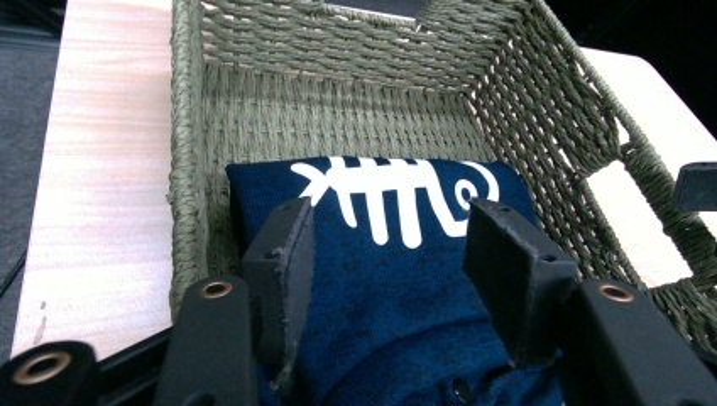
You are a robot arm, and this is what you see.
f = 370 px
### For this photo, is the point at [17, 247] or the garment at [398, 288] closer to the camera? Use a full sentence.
Comparing the point at [17, 247] and the garment at [398, 288], the smaller distance from the camera belongs to the garment at [398, 288].

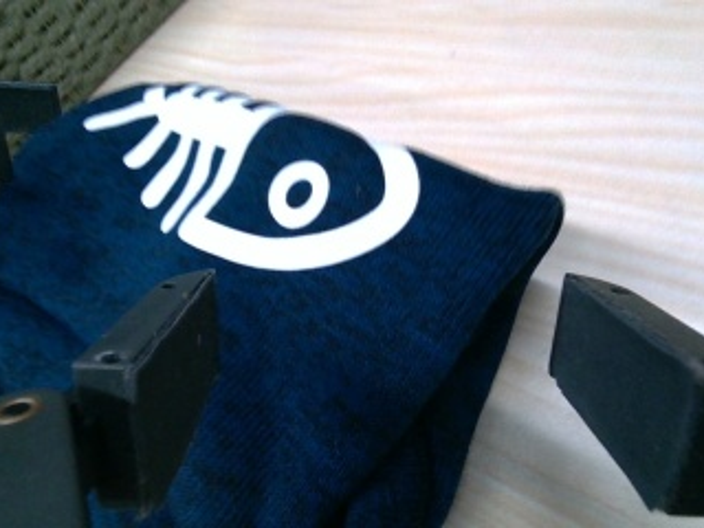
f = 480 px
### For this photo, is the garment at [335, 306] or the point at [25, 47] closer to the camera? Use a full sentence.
Comparing the garment at [335, 306] and the point at [25, 47], the smaller distance from the camera belongs to the garment at [335, 306].

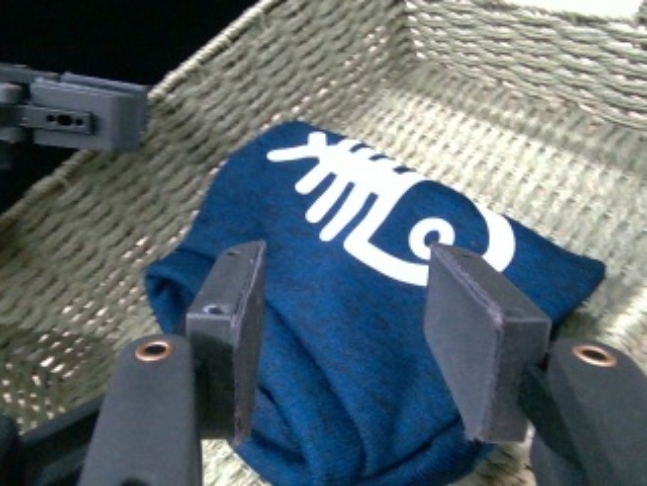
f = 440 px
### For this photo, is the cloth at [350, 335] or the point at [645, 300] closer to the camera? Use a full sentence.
Comparing the cloth at [350, 335] and the point at [645, 300], the smaller distance from the camera belongs to the point at [645, 300].

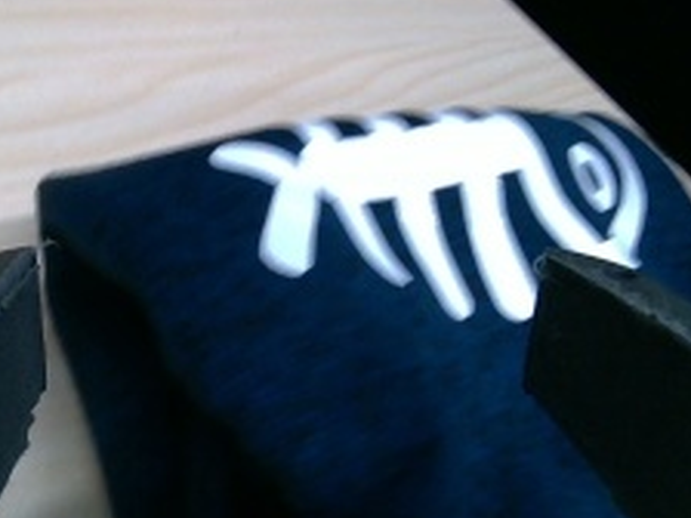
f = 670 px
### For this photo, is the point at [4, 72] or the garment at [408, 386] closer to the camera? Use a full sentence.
Comparing the point at [4, 72] and the garment at [408, 386], the smaller distance from the camera belongs to the garment at [408, 386].

